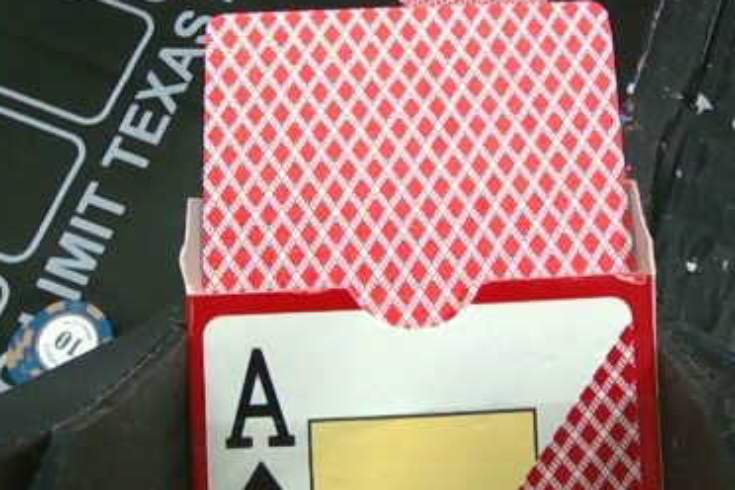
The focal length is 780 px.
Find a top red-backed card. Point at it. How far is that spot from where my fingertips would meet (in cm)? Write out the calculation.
Where the fingertips would meet: pixel (426, 294), depth ≈ 14.9 cm
Top red-backed card: pixel (408, 155), depth ≈ 11.4 cm
Forward = object depth − fingertip depth = 11.4 − 14.9 = -3.5 cm
Right of the fingertips ≈ -0.2 cm
Down from the fingertips ≈ -2.5 cm
Straight-line distance = √(forward² + right² + down²) = √((-3.5)² + (-0.2)² + (-2.5)²) = 4.3 cm
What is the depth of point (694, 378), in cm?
9.7
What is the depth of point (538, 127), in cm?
11.6
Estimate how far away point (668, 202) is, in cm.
42.9
